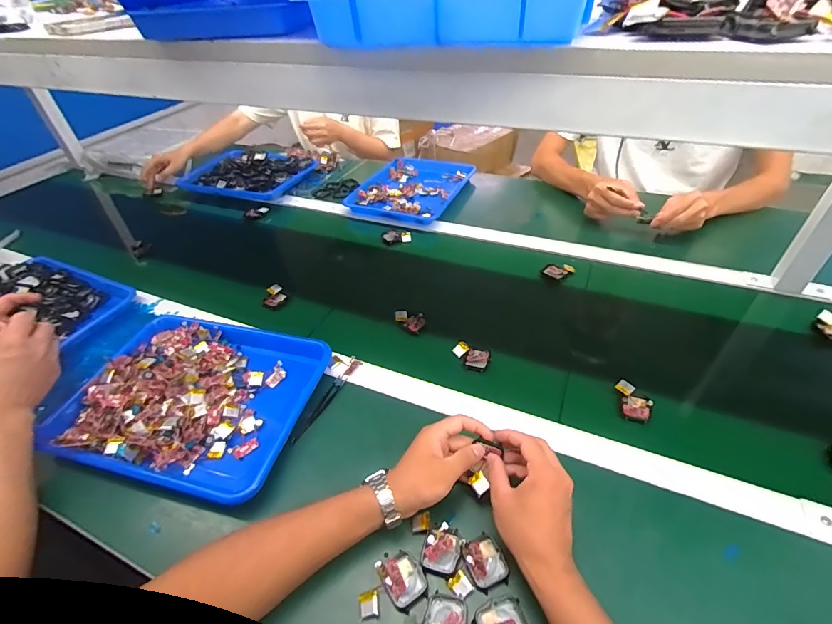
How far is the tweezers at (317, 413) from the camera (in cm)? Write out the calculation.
Edges: (344, 380), (290, 443)
Actual size across the view ≈ 11.8 cm
Size in the image = √((344 - 290)² + (443 - 380)²) = 83 px
Focal length ≈ 400 px
Depth = focal length × actual size / size in the image = 400 × 11.8 / 83 = 56.9 cm
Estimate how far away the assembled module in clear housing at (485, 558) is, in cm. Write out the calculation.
Edges: (474, 538), (495, 585)
Actual size across the view ≈ 5.2 cm
Size in the image = √((495 - 474)² + (585 - 538)²) = 51 px
Depth = focal length × actual size / size in the image = 400 × 5.2 / 51 = 40.8 cm
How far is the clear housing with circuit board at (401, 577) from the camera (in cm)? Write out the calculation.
Edges: (385, 553), (412, 605)
Actual size across the view ≈ 5.9 cm
Size in the image = √((412 - 385)² + (605 - 553)²) = 59 px
Depth = focal length × actual size / size in the image = 400 × 5.9 / 59 = 40.0 cm
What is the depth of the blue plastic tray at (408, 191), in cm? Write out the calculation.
Edges: (343, 203), (475, 167)
Actual size across the view ≈ 35.8 cm
Size in the image = √((475 - 343)² + (203 - 167)²) = 137 px
Depth = focal length × actual size / size in the image = 400 × 35.8 / 137 = 104.5 cm
